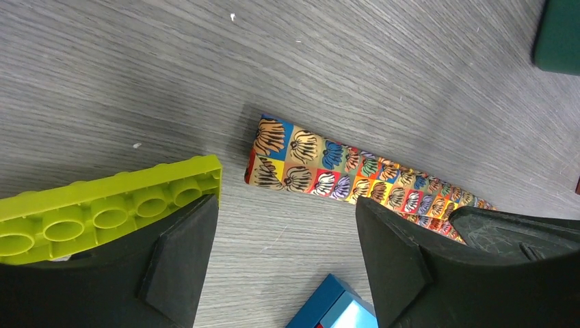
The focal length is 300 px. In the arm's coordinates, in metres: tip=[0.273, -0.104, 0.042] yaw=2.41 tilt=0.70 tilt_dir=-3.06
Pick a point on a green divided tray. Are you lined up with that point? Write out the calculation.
Green divided tray: pixel (63, 220)
Spot straight below the gripper: (258, 179)
Gap right in the picture: about -0.089 m
Gap up in the picture: about 0.015 m, ignoring height (the point only appears below the landing spot because of the viewpoint)
Picture right, in the arm's axes = (cos(yaw), sin(yaw)) = (cos(2.41), sin(2.41)) = (-0.744, 0.668)
Picture up, in the arm's axes = (-sin(yaw), cos(yaw)) = (-0.668, -0.744)
Move = gap right * picture right + gap up * picture up = -0.089 * (-0.744, 0.668) + 0.015 * (-0.668, -0.744) = (0.056, -0.071) m
Goal = tip + move = (0.273, -0.104) + (0.056, -0.071) = (0.329, -0.175) m
Distance to move = sqrt(0.056^2 + (-0.071)^2) = 0.090 m
Lined up (within 0.02 m)? 0.090 >= 0.02, so no
